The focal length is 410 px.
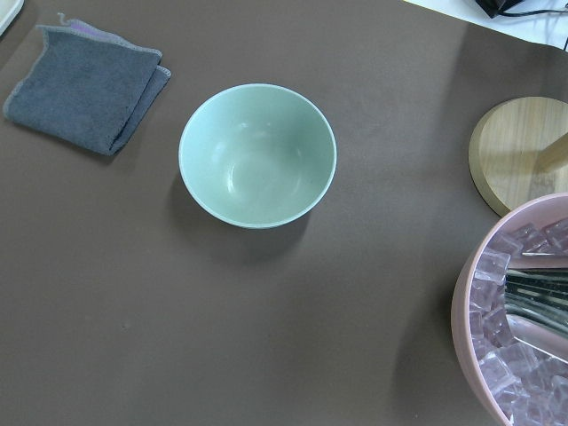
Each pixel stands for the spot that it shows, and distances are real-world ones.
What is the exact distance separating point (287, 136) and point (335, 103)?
0.239 ft

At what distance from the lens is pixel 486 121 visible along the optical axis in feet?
1.362

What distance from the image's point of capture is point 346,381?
0.349 meters

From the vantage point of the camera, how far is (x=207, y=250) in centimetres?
37.8

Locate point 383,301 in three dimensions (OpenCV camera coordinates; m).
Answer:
(0.089, 0.081, 0.370)

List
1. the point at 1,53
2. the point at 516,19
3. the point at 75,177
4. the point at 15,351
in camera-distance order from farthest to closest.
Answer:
the point at 516,19, the point at 1,53, the point at 75,177, the point at 15,351

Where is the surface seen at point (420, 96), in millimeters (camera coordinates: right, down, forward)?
(143, -122, 433)

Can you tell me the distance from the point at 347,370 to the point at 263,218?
0.494 ft

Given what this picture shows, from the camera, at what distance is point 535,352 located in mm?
300

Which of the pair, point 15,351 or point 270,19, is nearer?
point 15,351

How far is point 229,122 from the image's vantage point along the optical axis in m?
0.382

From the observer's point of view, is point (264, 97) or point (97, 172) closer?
point (264, 97)

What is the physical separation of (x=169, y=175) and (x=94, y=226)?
0.272ft

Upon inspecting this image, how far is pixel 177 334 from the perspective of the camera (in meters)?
0.355

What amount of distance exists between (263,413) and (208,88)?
0.315 m

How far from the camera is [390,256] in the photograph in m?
0.382

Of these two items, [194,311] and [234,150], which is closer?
[194,311]

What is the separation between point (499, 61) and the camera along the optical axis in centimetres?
44.9

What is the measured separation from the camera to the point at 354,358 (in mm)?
354

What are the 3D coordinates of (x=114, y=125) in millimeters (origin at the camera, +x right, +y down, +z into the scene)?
(-165, -84, 398)

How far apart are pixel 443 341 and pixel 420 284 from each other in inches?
2.05

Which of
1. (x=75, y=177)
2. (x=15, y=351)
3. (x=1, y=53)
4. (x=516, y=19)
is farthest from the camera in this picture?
(x=516, y=19)

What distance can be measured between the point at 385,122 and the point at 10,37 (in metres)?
0.412
